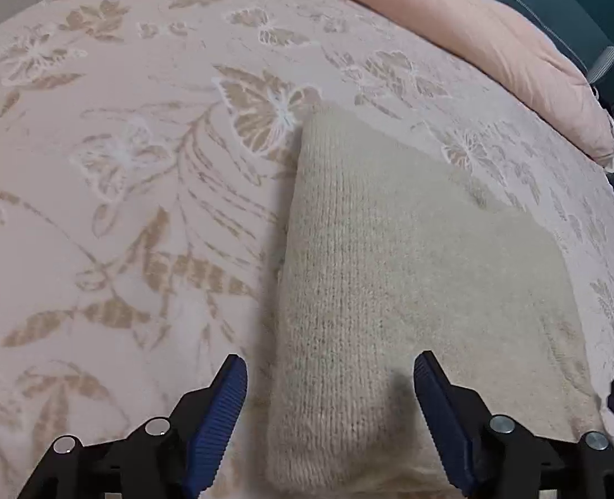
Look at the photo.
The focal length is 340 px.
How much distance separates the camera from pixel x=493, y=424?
6.9 cm, roughly.
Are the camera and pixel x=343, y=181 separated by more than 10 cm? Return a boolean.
True
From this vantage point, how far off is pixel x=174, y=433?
Approximately 7.1 cm.
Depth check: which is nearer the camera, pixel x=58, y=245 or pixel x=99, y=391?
The nearer one is pixel x=99, y=391.
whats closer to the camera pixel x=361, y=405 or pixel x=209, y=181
Pixel x=361, y=405.
